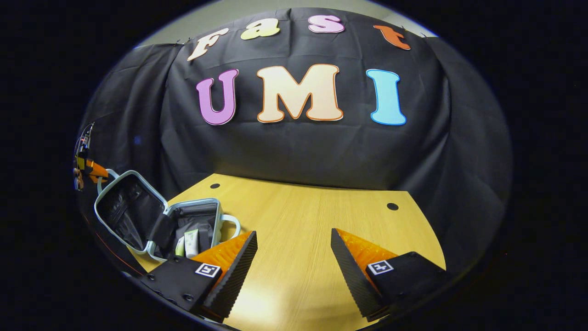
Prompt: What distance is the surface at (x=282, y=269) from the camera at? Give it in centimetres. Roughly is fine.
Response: about 32 centimetres

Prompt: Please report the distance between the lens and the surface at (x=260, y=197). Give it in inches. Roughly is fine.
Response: about 26 inches

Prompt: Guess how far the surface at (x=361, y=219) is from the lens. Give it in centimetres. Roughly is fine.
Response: about 50 centimetres

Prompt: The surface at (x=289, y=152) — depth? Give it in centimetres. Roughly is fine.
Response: about 69 centimetres

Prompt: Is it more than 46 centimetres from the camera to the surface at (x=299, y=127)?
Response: yep

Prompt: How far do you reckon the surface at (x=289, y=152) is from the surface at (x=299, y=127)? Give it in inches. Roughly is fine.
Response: about 6 inches

